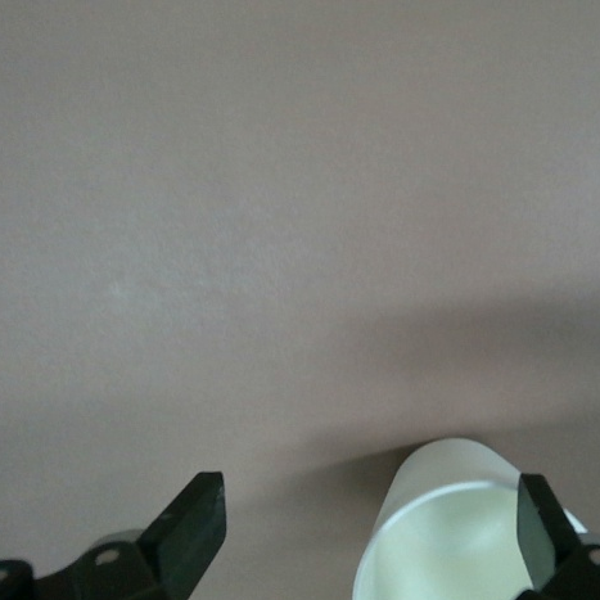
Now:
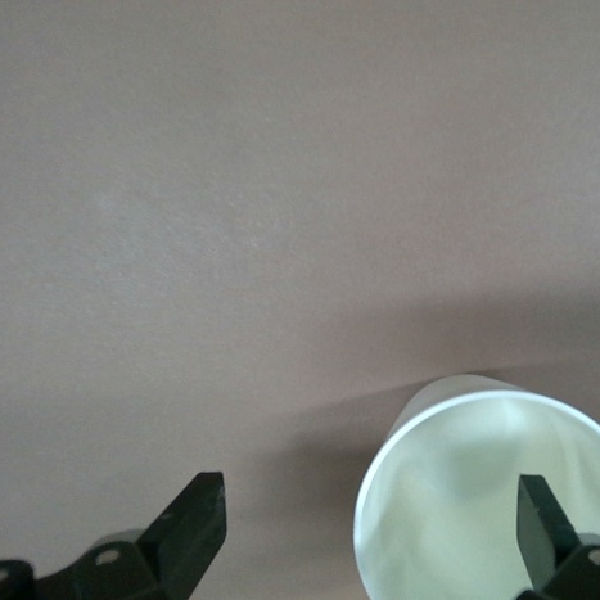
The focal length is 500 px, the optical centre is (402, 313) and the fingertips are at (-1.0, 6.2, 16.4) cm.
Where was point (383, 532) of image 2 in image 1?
[380, 598]
